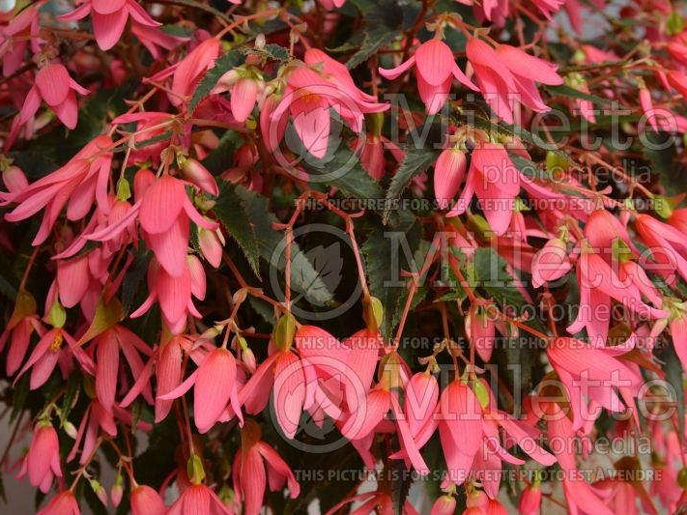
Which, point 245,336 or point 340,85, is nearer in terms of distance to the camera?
point 340,85

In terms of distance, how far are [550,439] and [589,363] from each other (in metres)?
0.06

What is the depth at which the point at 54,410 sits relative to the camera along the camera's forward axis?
492mm

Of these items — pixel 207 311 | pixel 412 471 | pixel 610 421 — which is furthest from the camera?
pixel 610 421

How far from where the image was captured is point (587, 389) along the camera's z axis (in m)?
0.37

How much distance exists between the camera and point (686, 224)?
44 centimetres

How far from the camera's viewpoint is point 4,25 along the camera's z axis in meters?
0.55

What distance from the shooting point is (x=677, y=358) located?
47 centimetres

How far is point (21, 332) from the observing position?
0.44 m

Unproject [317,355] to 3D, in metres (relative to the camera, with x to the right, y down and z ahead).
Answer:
(-0.01, 0.04, 0.34)

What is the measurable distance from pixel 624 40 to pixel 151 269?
511mm

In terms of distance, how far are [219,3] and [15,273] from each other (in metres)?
0.25

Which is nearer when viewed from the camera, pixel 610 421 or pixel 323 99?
pixel 323 99

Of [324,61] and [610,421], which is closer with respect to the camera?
[324,61]

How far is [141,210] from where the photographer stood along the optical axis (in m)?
0.32

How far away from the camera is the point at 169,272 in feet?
1.07

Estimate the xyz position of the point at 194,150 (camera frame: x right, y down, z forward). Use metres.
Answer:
(-0.09, -0.06, 0.45)

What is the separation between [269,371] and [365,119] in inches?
6.7

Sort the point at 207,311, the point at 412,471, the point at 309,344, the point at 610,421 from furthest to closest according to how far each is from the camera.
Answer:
the point at 610,421
the point at 207,311
the point at 412,471
the point at 309,344

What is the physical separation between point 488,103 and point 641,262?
0.12 metres

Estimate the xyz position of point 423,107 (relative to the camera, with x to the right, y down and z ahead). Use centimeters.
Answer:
(5, -10, 48)

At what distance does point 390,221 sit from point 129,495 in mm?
236

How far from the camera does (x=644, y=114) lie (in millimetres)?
495
